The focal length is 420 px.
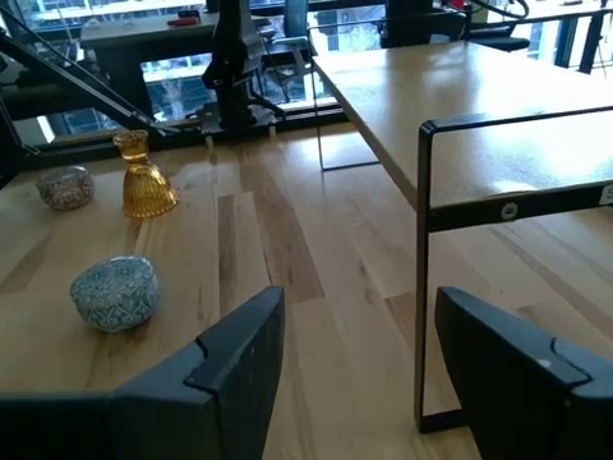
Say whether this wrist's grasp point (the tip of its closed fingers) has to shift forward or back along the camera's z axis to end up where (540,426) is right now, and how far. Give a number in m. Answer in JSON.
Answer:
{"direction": "back", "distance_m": 0.047}

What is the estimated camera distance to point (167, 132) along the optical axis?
71.2 centimetres

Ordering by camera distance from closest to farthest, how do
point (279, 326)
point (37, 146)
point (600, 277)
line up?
point (279, 326)
point (600, 277)
point (37, 146)

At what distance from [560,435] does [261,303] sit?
0.196 ft

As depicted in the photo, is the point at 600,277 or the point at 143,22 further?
the point at 143,22

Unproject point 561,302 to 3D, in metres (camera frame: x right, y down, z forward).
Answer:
(0.201, 0.057, 0.313)

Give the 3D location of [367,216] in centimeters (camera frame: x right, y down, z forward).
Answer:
(6.8, -1.5, 45.7)

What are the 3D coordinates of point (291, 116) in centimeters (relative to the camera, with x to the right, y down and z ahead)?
(-2.5, -20.4, 74.8)

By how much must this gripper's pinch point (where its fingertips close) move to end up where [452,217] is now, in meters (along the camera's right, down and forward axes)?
(0.044, -0.023, 0.059)

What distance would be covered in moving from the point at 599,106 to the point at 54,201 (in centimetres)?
57.7

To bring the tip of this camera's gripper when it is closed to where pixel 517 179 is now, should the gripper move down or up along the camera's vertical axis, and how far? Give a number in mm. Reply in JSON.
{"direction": "up", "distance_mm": 40}

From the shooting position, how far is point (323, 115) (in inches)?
29.43

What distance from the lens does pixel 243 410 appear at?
0.070 meters

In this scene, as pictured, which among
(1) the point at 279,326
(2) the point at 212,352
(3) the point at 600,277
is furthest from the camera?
(3) the point at 600,277

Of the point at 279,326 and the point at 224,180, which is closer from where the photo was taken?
the point at 279,326

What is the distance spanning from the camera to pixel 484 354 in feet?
0.256

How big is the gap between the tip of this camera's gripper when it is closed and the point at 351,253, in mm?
294

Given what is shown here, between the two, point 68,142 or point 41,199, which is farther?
point 68,142

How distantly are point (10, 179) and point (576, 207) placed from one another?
2.524 feet

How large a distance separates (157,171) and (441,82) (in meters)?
0.357

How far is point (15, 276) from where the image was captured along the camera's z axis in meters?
0.428

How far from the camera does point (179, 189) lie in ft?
1.876

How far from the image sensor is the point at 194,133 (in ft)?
2.354

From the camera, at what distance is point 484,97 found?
291 millimetres

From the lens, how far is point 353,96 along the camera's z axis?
328mm

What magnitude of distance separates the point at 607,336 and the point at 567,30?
369.2 centimetres

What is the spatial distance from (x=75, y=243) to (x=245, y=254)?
205 mm
